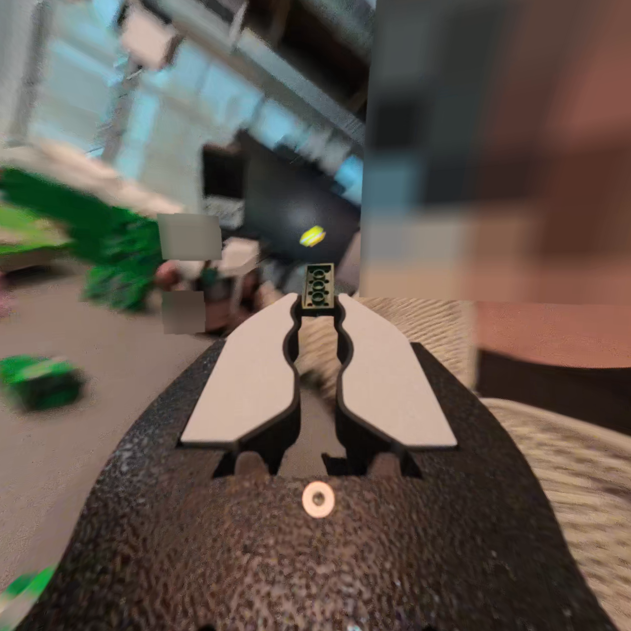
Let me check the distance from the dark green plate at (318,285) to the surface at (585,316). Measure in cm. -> 23.4 cm
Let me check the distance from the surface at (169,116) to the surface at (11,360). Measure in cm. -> 451.4 cm
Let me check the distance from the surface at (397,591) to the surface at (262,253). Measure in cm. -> 23.7 cm
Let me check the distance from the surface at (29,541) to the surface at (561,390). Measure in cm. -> 34.0 cm
